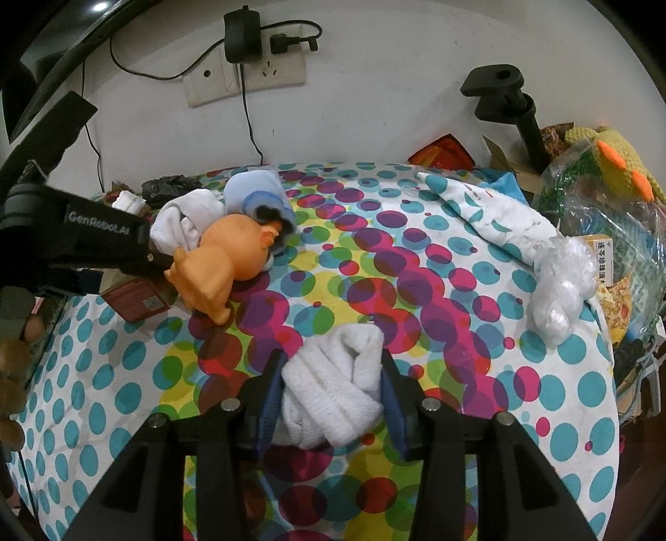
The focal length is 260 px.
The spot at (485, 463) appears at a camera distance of 5.3 centimeters.
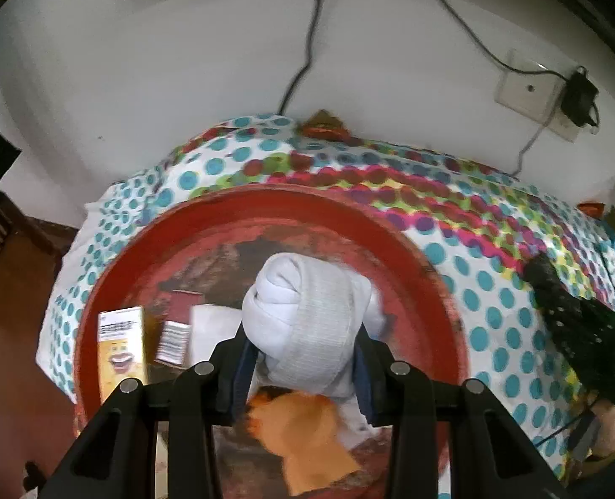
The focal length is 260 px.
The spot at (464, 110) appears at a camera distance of 26.8 centimeters.
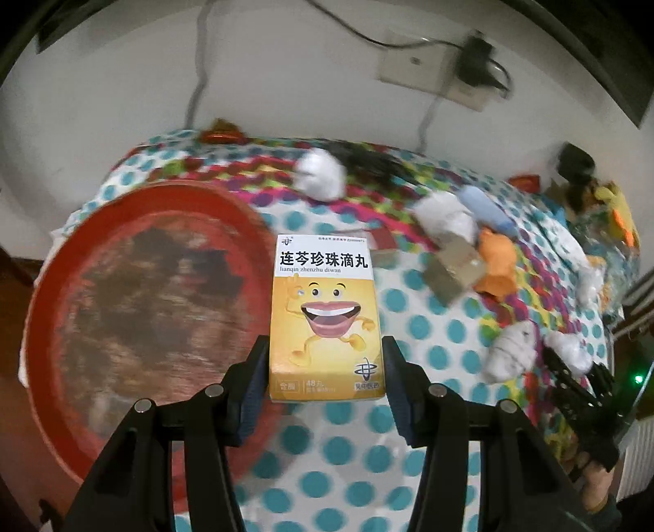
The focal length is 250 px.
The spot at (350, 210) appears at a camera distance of 28.4 centimeters.
